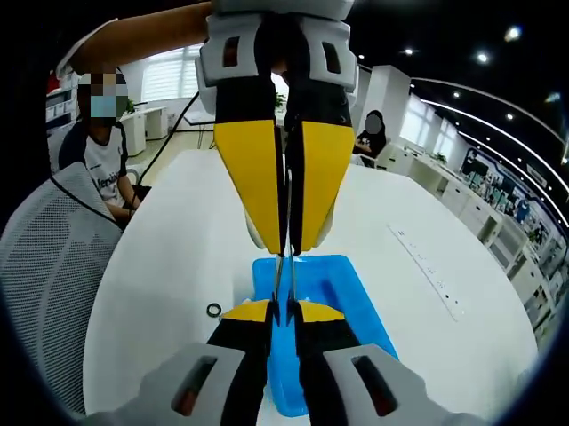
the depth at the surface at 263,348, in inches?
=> 2.5 in
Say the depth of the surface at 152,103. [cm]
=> 295.8 cm
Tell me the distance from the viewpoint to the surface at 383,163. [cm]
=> 366.1 cm
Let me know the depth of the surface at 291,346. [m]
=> 0.170 m
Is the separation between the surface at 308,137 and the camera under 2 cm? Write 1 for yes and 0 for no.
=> 0
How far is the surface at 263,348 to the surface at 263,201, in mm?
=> 58 mm
